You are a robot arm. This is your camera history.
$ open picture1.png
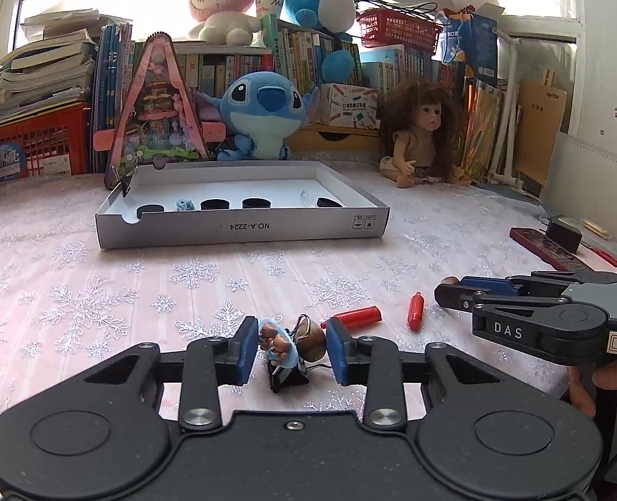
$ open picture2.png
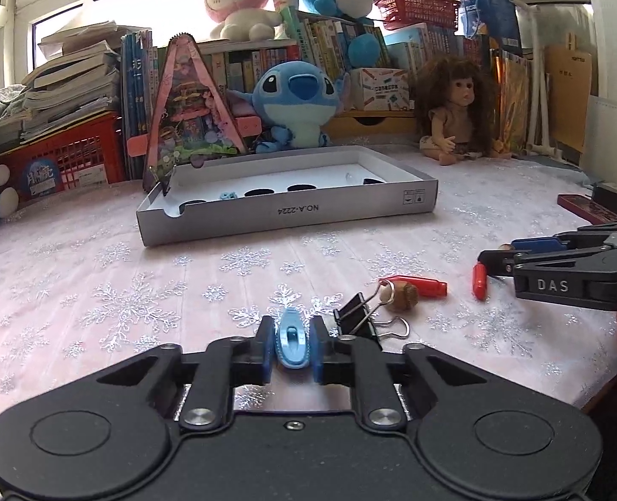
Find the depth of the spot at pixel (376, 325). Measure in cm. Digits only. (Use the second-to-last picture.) 21.7
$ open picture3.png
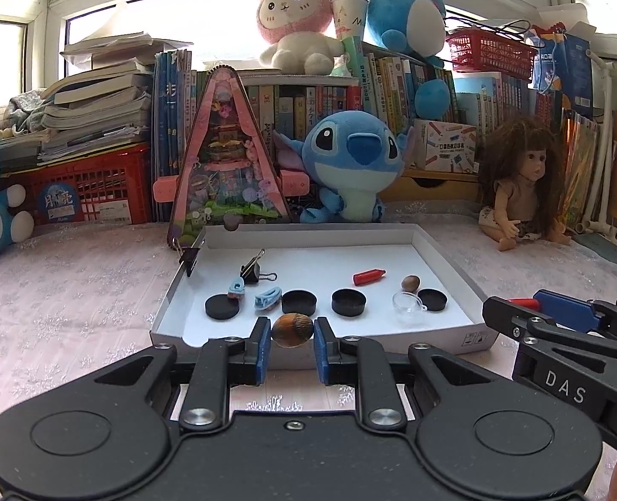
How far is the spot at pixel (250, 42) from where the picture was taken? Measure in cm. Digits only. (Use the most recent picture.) 56.9
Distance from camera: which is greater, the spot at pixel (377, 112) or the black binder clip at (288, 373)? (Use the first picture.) spot at pixel (377, 112)
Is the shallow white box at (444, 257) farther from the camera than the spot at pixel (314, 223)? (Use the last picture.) Nope
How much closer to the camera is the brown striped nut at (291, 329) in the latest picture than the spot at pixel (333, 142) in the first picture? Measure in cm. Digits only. 50.6
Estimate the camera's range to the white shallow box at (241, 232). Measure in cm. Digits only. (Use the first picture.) 29.4
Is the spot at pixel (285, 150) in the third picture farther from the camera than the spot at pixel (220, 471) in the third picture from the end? Yep
